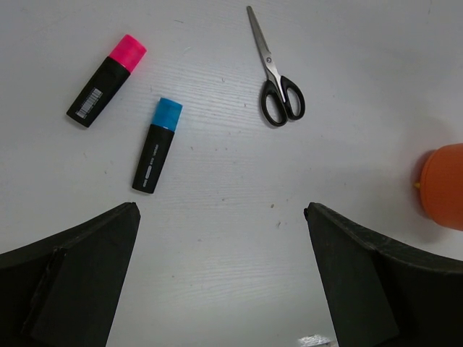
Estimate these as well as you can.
Q: Let's figure out how wide the blue-black marker at (161, 131) is.
A: ~1.0 in
Q: What would a ruler say the blue-black marker at (161, 131) is, lengthwise?
A: ~4.1 in
Q: Please tell me how long the pink-black marker at (113, 72) is.
A: ~4.1 in
